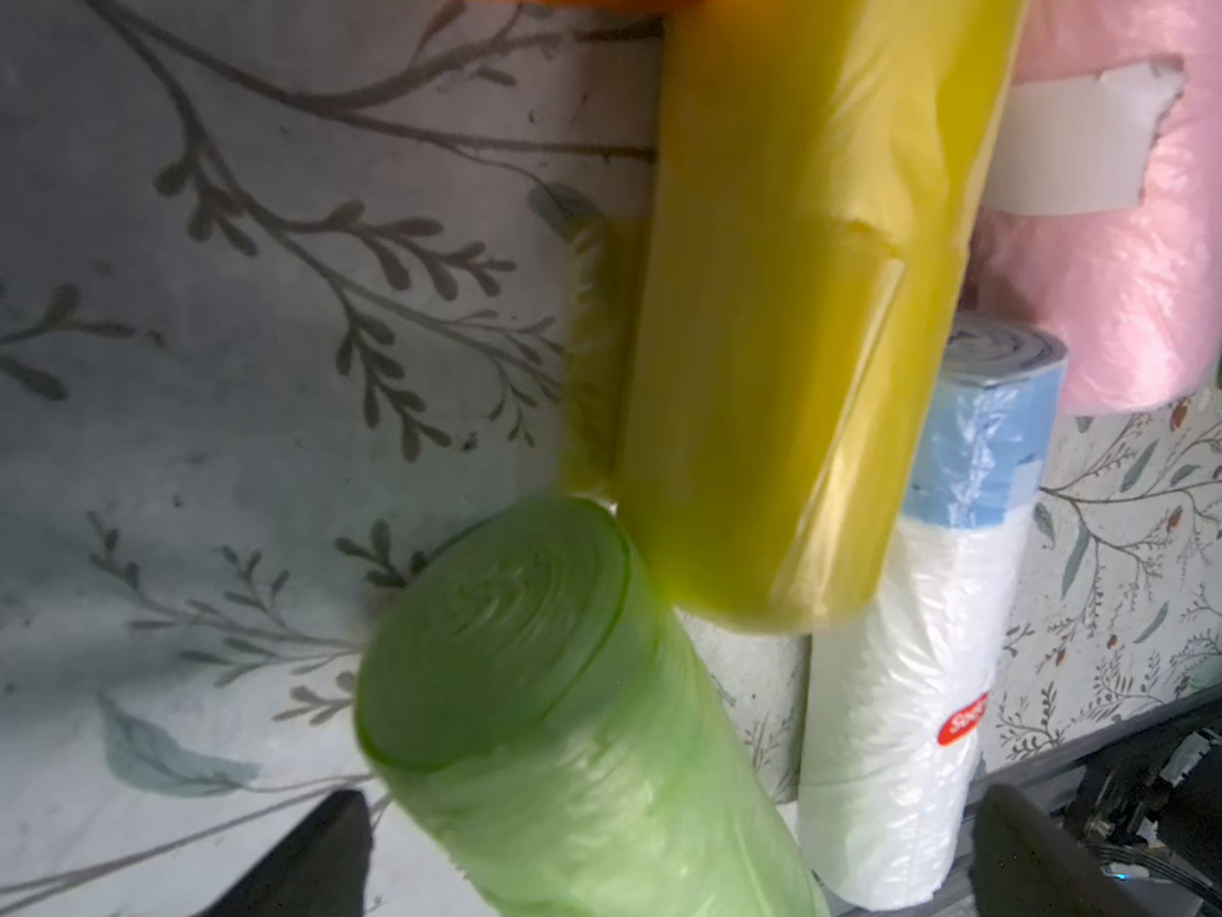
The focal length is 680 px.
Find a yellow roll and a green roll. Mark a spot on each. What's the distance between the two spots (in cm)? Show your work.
Yellow roll: at (832, 93), depth: about 8.2 cm
Green roll: at (548, 743), depth: about 8.7 cm
Gap across the image: about 8.3 cm
Depth gap = 8.7 - 8.2 = 0.5 cm
Total distance = sqrt(gap across the image^2 + depth gap^2) = sqrt(8.3^2 + 0.5^2) = 8.3 cm
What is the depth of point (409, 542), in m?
0.119
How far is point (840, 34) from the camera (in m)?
0.080
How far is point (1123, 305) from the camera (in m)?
0.133
